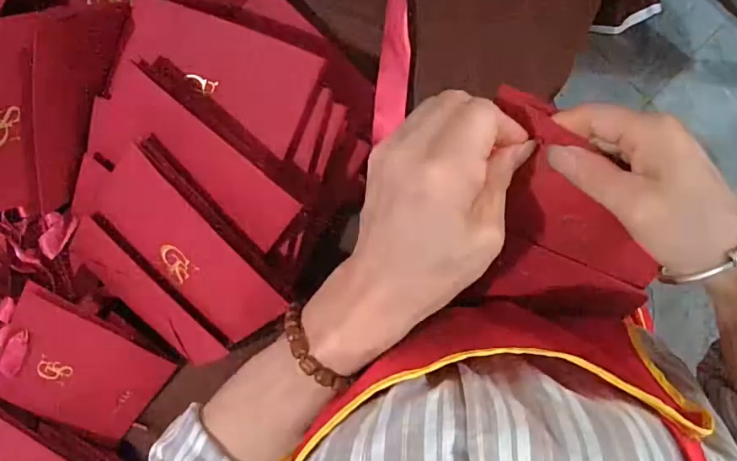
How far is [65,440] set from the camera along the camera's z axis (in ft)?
1.27

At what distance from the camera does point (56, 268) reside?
363mm

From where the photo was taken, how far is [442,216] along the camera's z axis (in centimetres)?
20.7

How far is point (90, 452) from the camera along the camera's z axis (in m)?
0.39

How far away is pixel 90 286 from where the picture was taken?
0.37 m

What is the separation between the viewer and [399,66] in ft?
1.05

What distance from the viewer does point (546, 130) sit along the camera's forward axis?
240 millimetres

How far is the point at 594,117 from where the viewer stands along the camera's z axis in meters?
0.22
